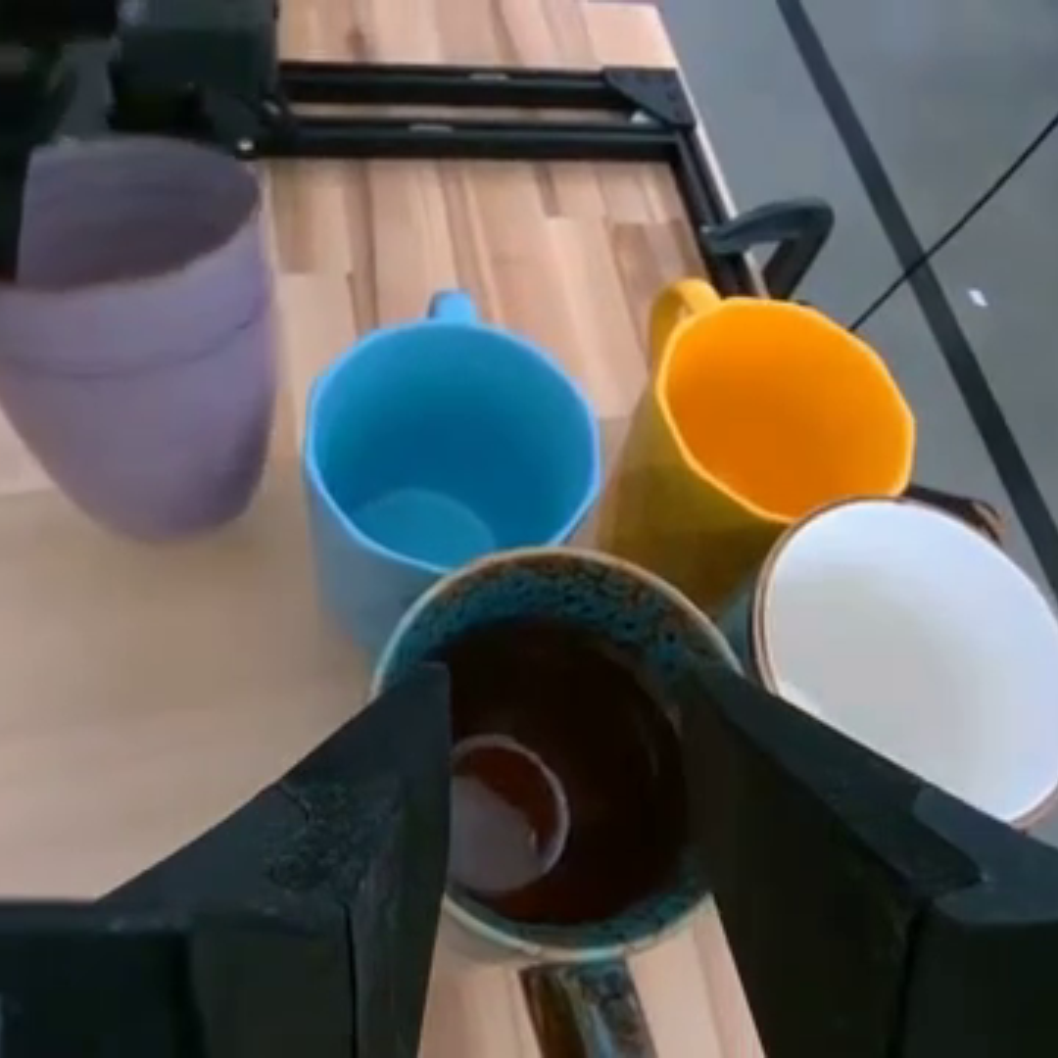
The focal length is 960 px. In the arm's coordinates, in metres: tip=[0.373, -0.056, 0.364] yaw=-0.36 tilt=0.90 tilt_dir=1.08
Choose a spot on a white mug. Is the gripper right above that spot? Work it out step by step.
White mug: at (894, 630)
Spot straight below the gripper: (396, 946)
Gap right in the image ~ 0.118 m
Gap up in the image ~ 0.067 m
Image right, in the arm's axes = (cos(yaw), sin(yaw)) = (cos(-0.36), sin(-0.36)) = (0.936, -0.352)
Image up, in the arm's axes = (-sin(yaw), cos(yaw)) = (0.352, 0.936)
Move = gap right * image right + gap up * image up = 0.118 * (0.936, -0.352) + 0.067 * (0.352, 0.936) = (0.134, 0.021) m
New position = tip + move = (0.373, -0.056) + (0.134, 0.021) = (0.507, -0.035) m
Distance to move = sqrt(0.134**2 + 0.021**2) = 0.136 m
Lined up (within 0.02 m)? 0.136 >= 0.02, so no
